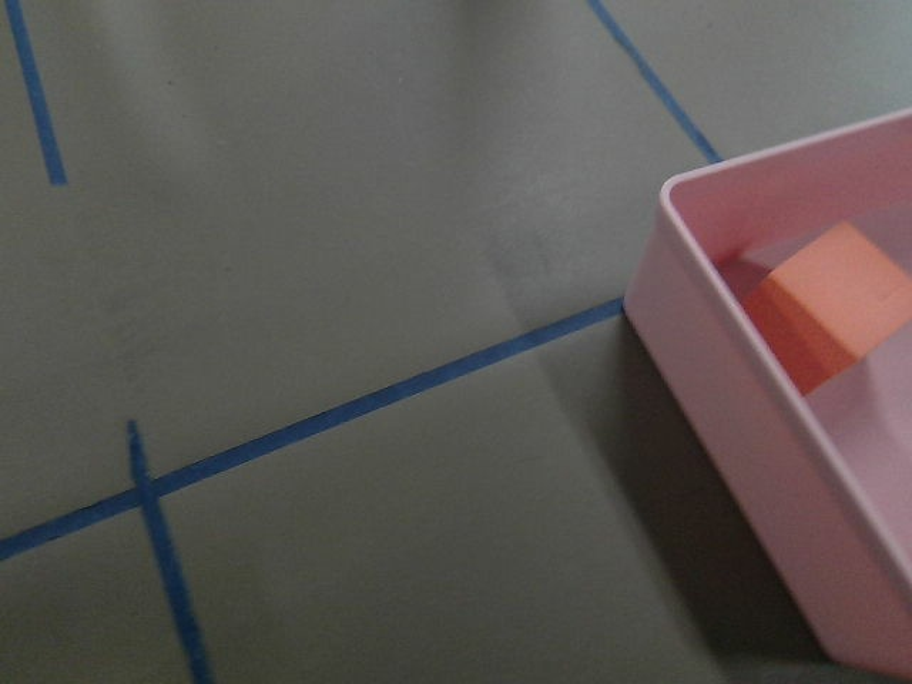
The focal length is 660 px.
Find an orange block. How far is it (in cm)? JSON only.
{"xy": [837, 298], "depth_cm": 33.6}
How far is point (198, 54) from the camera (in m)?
0.45
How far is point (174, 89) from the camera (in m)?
0.44
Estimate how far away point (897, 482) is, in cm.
36.0
